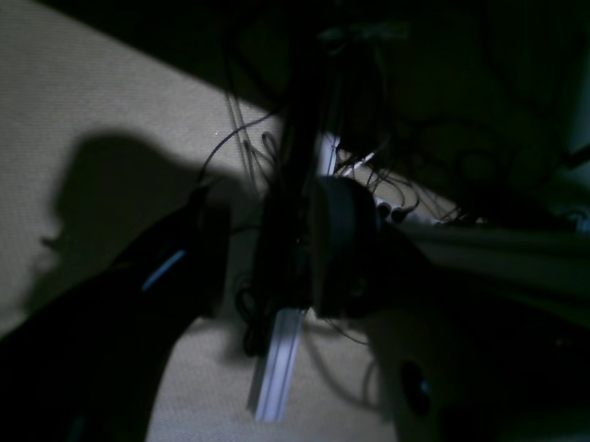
Input: Estimate the camera's range to the spot at pixel (5, 112).
A. 12.8 centimeters
B. 29.5 centimeters
C. 19.4 centimeters
Output: A.
Input: What's the depth of the spot at pixel (165, 116) in this frame?
A. 14.9 centimeters
B. 121.7 centimeters
C. 30.0 centimeters
D. 60.4 centimeters
Output: A.
Input: Camera distance of the spot at pixel (77, 134)?
A. 13.7 centimeters
B. 64.2 centimeters
C. 29.7 centimeters
Output: A.
Input: What distance is the spot at pixel (3, 221) from the camera at?
A. 12.9 centimeters
B. 3.1 centimeters
C. 26.3 centimeters
D. 6.3 centimeters
Output: A.
Input: Work out how far the spot at pixel (13, 253) is from the camera's viewpoint.
A. 27.1 centimeters
B. 13.0 centimeters
C. 18.8 centimeters
Output: B.
